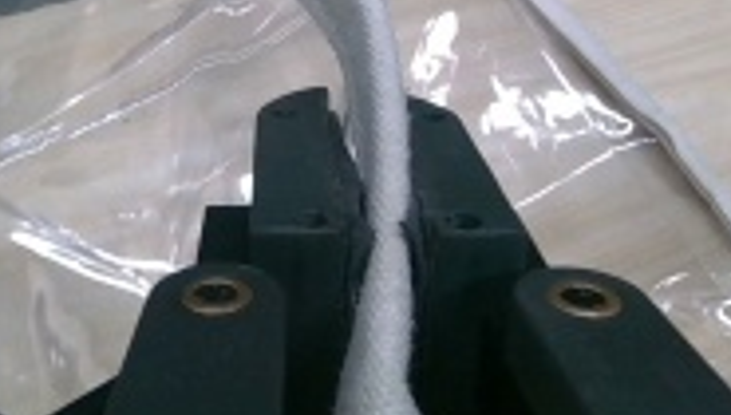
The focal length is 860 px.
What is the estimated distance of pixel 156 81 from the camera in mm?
315

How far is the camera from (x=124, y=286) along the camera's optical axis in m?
0.283

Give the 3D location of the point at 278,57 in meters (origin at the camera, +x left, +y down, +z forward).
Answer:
(0.034, -0.058, 0.325)

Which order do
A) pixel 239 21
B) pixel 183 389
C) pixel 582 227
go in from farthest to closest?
pixel 239 21
pixel 582 227
pixel 183 389

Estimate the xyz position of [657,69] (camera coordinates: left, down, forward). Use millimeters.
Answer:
(-105, -51, 320)

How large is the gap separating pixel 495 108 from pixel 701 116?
7.2 centimetres

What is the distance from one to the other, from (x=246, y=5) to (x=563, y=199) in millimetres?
139

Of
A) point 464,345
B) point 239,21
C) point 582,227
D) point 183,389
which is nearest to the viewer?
point 183,389

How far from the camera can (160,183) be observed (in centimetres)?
30.1

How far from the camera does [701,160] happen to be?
0.306 m

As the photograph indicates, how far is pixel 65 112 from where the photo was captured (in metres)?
0.305

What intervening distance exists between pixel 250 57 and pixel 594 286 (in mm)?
262

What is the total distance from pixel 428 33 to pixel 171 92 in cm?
9.8

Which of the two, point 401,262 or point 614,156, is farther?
point 614,156

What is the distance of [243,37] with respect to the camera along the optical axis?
32.5 centimetres

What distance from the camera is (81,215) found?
0.292m

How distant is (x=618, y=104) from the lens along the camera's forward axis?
31.3 centimetres

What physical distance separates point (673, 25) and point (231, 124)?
0.555ft

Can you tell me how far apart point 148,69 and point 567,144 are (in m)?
0.155

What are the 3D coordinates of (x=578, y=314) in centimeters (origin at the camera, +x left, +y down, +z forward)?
(-1.7, 0.9, 7.4)

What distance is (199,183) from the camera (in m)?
0.303

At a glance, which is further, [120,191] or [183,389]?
[120,191]

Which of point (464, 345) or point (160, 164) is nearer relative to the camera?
point (464, 345)
